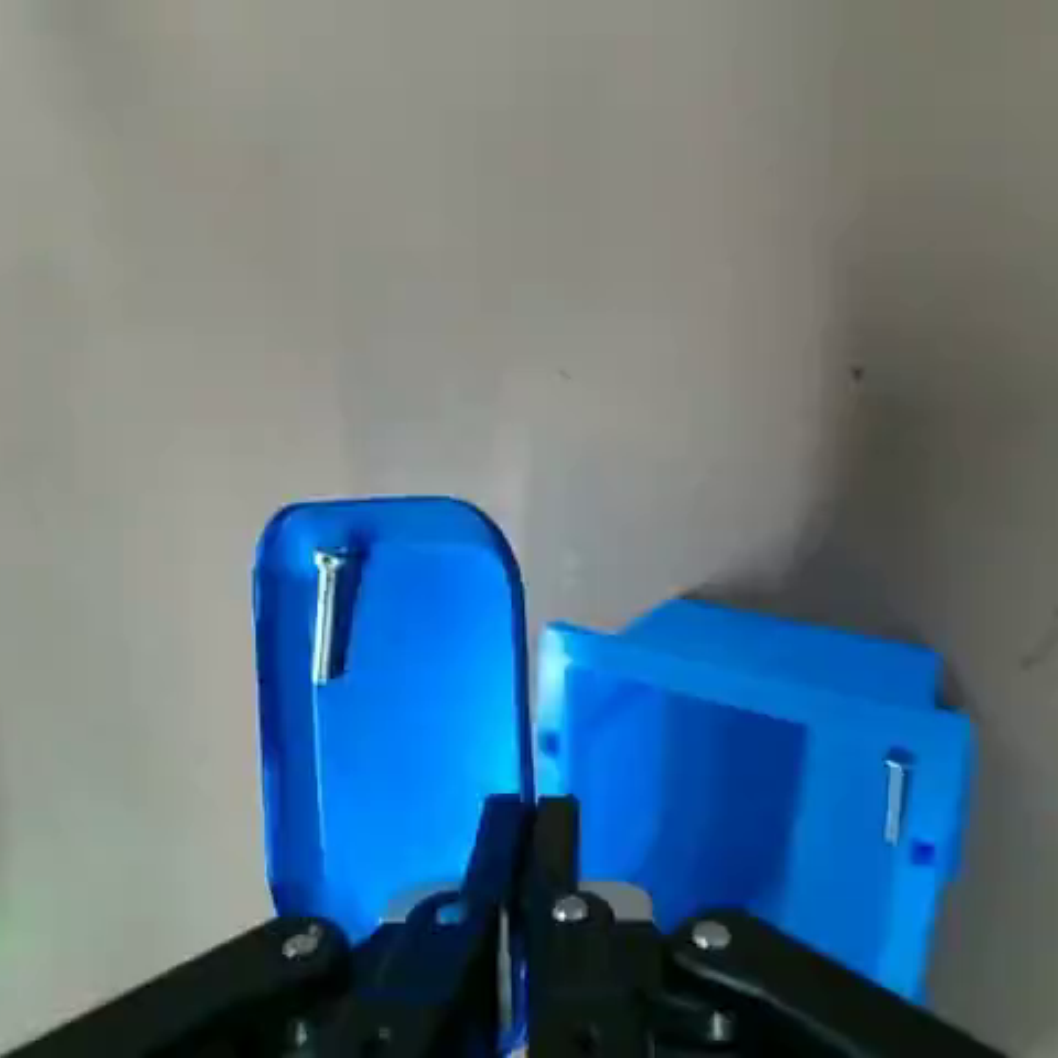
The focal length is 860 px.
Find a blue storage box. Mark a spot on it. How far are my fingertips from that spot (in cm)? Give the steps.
Where the fingertips would meet: pixel (538, 831), depth ≈ 15.6 cm
Blue storage box: pixel (765, 765), depth ≈ 29.9 cm
Forward = object depth − fingertip depth = 29.9 − 15.6 = 14.3 cm
Right of the fingertips ≈ 7.2 cm
Down from the fingertips ≈ 2.7 cm
Straight-line distance = √(forward² + right² + down²) = √(14.3² + 7.2² + 2.7²) = 16.2 cm
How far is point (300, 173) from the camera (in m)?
0.342
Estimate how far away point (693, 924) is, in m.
0.106
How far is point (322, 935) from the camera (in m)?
0.104
